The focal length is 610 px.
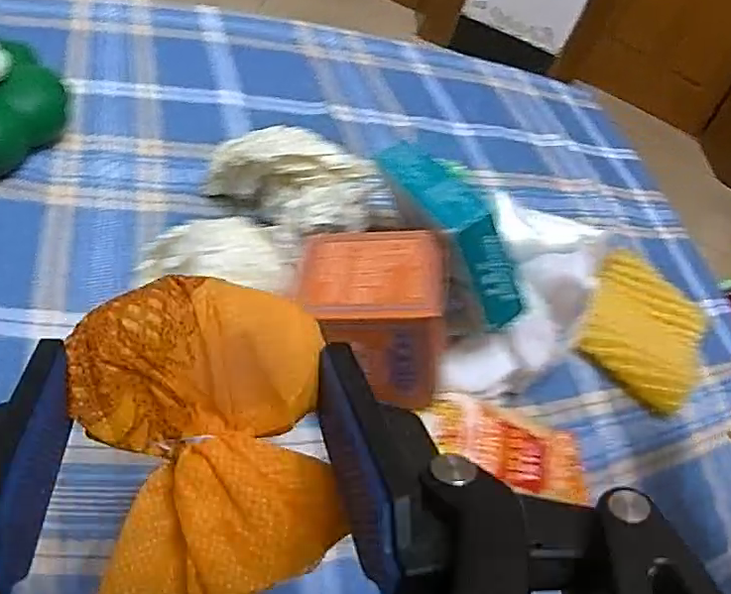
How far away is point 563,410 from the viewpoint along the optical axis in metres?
0.27

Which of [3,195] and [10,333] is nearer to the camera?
[10,333]

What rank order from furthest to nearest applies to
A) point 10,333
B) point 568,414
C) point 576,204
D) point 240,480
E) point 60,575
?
1. point 576,204
2. point 568,414
3. point 10,333
4. point 60,575
5. point 240,480

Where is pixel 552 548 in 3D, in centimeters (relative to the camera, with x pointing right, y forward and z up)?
(2.6, 7.4, -3.4)

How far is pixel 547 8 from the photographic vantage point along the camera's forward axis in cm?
170.2

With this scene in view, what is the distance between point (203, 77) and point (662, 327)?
29.8 cm

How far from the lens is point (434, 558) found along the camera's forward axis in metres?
0.07

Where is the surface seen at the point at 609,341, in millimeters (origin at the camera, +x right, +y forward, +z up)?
(124, 291, -26)

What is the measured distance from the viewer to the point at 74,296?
8.25 inches

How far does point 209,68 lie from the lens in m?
0.33

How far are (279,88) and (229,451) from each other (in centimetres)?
28.3

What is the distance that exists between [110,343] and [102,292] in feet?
0.40

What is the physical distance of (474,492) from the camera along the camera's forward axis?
7.9 cm

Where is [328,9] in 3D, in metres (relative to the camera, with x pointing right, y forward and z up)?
(-0.082, 1.718, 0.868)

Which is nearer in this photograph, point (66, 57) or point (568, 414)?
point (568, 414)

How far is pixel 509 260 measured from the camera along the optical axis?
8.44 inches

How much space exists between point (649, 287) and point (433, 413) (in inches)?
7.25

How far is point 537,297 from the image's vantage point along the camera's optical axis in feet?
0.80

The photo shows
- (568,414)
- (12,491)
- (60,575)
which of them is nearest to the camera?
(12,491)

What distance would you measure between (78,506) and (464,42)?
1896mm

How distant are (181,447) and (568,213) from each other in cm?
32.3

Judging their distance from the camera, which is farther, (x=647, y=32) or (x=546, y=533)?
(x=647, y=32)

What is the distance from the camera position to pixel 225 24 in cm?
37.0
